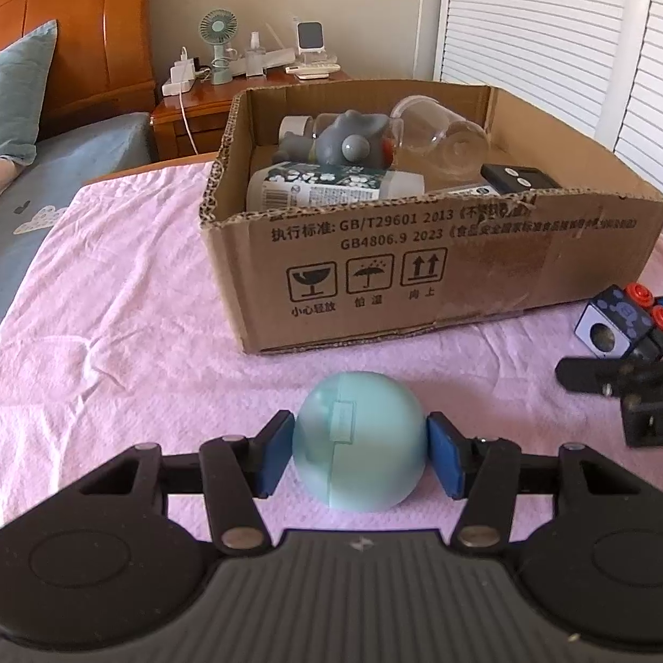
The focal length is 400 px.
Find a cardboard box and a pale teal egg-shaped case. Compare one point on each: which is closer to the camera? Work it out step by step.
Cardboard box: pixel (420, 264), depth ≈ 17.0 cm
Pale teal egg-shaped case: pixel (359, 439), depth ≈ 12.9 cm
Depths: 12.9 < 17.0
Closer to the camera: pale teal egg-shaped case
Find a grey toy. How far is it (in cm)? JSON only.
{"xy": [348, 139], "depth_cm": 21.7}
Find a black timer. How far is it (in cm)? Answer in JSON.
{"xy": [519, 177], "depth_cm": 26.1}
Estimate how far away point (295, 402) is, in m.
0.17
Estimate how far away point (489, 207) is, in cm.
15.6
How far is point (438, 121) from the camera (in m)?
0.27
